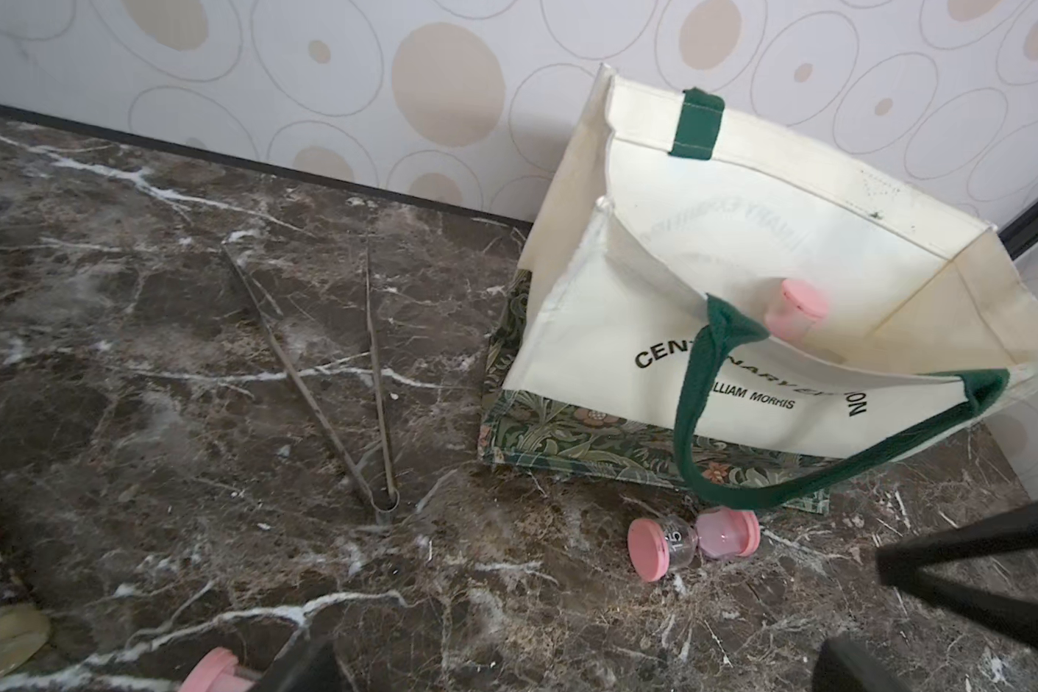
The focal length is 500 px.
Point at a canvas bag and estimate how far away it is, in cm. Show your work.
Position in the image: (641, 379)
Opposite edges: (525, 245), (955, 429)
Size in pixels = √((955 − 525)² + (429 − 245)²) = 468 px
Real size ≈ 29.3 cm
Depth = focal length × real size / size in pixels = 500 × 29.3 / 468 = 31.3 cm
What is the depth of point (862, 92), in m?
0.522
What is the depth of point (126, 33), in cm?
40.4
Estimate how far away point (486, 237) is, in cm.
52.2
